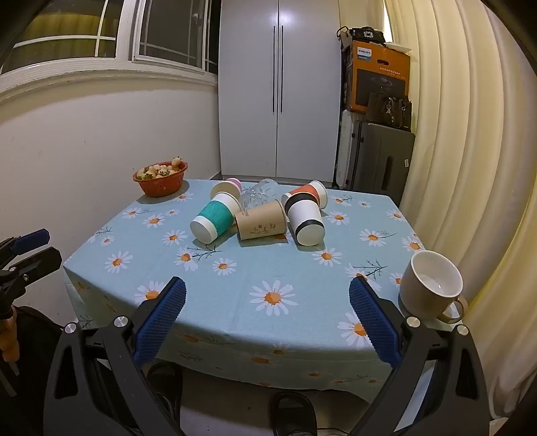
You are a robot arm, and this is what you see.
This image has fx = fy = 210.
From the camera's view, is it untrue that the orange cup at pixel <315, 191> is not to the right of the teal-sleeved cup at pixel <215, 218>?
Yes

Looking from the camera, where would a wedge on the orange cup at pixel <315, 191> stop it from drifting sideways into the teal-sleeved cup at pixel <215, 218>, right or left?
Left

